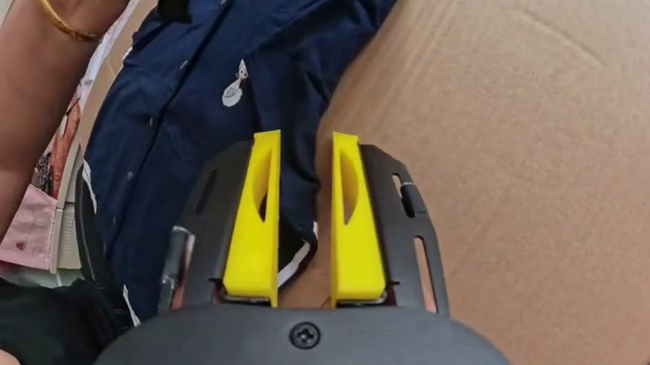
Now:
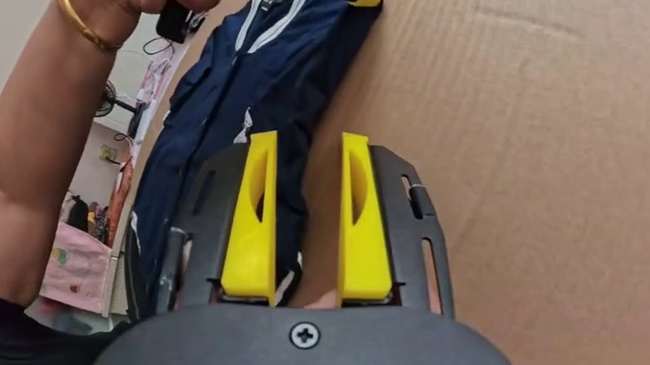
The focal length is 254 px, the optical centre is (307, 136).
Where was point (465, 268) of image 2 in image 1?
[495, 241]
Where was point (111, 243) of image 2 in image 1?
[56, 194]
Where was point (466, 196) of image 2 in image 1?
[500, 178]
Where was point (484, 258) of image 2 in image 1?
[511, 234]
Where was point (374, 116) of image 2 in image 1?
[411, 87]
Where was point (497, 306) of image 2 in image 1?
[518, 275]
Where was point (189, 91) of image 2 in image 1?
[160, 28]
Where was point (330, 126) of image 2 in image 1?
[358, 89]
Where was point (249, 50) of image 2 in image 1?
out of view
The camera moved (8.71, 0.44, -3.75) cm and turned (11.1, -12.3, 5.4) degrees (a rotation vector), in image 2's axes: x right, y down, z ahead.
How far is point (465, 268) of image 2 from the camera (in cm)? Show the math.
Same point in image 1: (495, 241)
Lens distortion: too large to triangulate
Estimated depth ≈ 15.5 cm
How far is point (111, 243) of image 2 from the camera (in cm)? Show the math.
Same point in image 1: (56, 194)
Lens distortion: too large to triangulate
Estimated depth ≈ 155.5 cm
